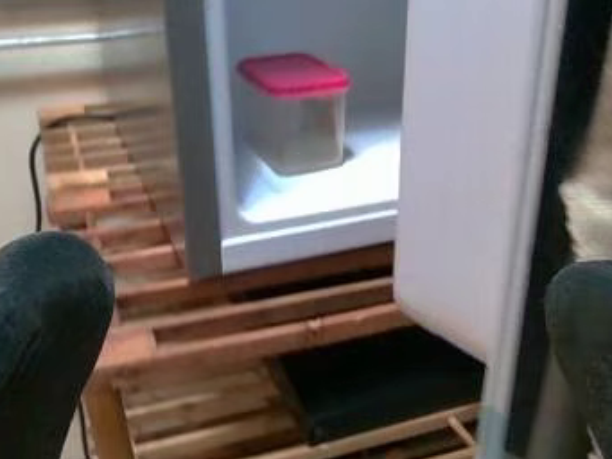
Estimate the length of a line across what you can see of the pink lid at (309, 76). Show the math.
Actual span ~ 7.4 cm
Edge pixels: (244, 76), (349, 76)
Span in the image = 349 - 244 = 105 px
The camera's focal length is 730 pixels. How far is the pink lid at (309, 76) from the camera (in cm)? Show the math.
Depth = focal length * actual span / span in the image = 730 * 7.4 / 105 = 51.4 cm
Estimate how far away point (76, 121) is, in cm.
76.7
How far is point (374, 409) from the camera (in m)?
0.577
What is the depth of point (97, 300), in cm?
9.5
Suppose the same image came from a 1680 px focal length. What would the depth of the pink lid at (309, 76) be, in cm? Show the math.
Depth = focal length * actual span / span in the image = 1680 * 7.4 / 105 = 118.4 cm
